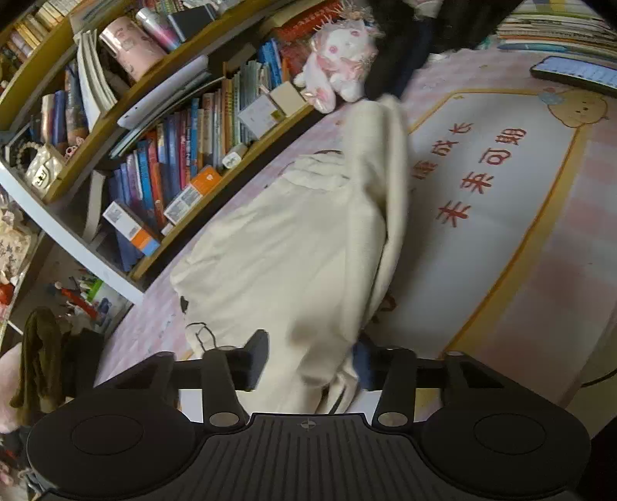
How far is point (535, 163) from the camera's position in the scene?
15.9 cm

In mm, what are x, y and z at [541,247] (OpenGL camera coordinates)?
(133, 10, -125)

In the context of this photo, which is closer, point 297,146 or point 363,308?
point 363,308

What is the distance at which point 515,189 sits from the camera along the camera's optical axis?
0.161 metres

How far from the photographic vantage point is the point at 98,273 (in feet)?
1.690

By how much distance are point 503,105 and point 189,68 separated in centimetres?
52.2

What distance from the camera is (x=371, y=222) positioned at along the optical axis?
13.1 cm

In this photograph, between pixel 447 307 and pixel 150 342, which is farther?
pixel 150 342

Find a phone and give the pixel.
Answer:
(574, 74)

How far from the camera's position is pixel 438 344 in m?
0.137

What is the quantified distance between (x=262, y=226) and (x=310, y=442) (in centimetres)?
27.7

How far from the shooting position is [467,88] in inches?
11.40

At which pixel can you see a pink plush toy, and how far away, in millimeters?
(339, 64), 464 millimeters

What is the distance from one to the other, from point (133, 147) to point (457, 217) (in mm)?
653

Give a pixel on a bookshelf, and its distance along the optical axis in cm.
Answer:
(184, 154), 57.3 cm

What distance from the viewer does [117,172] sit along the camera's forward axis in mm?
533

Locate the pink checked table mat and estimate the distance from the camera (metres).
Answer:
(539,292), 0.114 metres

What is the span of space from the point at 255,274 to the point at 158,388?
7.27 inches

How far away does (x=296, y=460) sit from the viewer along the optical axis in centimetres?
4.8

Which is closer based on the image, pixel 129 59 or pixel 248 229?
pixel 248 229

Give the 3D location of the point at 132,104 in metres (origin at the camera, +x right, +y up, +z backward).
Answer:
(-0.376, 0.343, -0.453)

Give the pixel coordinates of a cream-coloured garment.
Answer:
(301,246)
